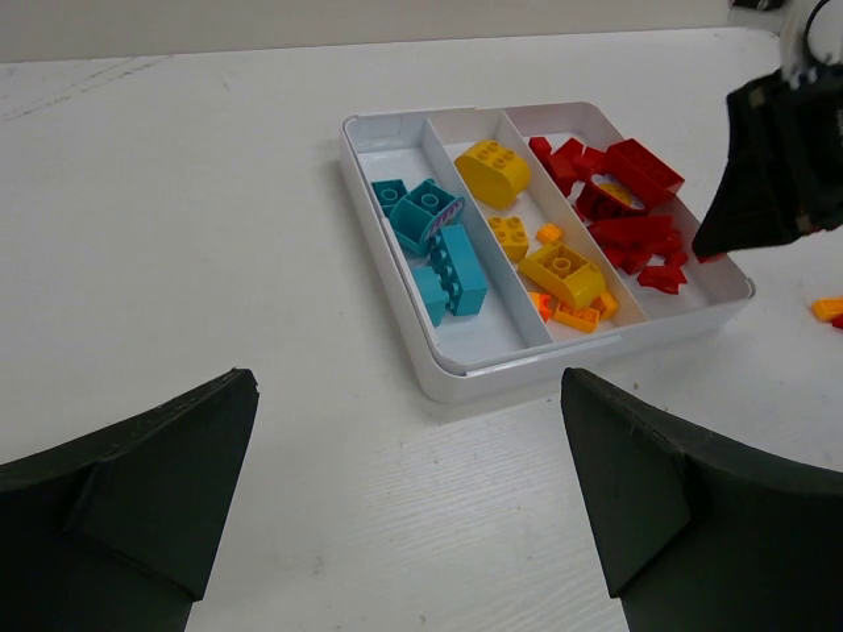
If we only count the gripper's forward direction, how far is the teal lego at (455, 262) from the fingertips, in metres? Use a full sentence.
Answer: Looking down the gripper's axis, the fingertips are behind the teal lego at (455, 262) by 0.186 m.
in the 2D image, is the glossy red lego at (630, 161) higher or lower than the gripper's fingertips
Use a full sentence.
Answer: The glossy red lego at (630, 161) is higher in the 2D image.
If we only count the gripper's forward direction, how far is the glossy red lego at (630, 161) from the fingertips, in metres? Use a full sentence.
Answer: Looking down the gripper's axis, the fingertips are behind the glossy red lego at (630, 161) by 0.308 m.
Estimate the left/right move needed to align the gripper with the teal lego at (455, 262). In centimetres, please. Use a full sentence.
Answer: The arm's lateral step to align the jaws with the teal lego at (455, 262) is 2.8 cm to the right.
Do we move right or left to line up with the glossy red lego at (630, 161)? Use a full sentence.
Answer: The glossy red lego at (630, 161) lies to the gripper's right.
